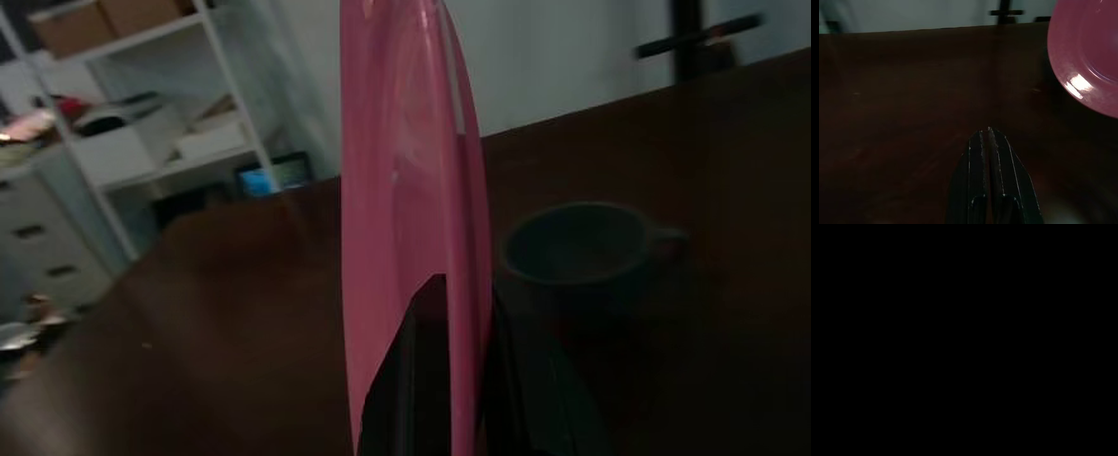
1. How far into the scene is the pink plate at <1089, 60>, counting from the camera?
a. 0.466 metres
b. 1.735 metres
c. 0.241 metres
d. 0.899 metres
c.
2. Pixel <957, 179> is less than 0.2 metres from camera, true?
a. No
b. Yes
b.
3. How far from the camera would you say pixel <1064, 25> is?
a. 0.258 metres
b. 0.412 metres
a.
4. Which one is closer up, pixel <854, 161> or pixel <955, 186>?
a. pixel <854, 161>
b. pixel <955, 186>
b.
5. pixel <929, 127> or pixel <927, 154> nearer to camera
a. pixel <929, 127>
b. pixel <927, 154>
b.
6. Report the depth value at pixel <893, 104>.
a. 0.295 metres
b. 0.541 metres
a.
7. So how far is the pink plate at <1089, 60> from pixel <927, 154>?
a. 0.156 metres
b. 0.351 metres
c. 0.104 metres
d. 0.234 metres
d.
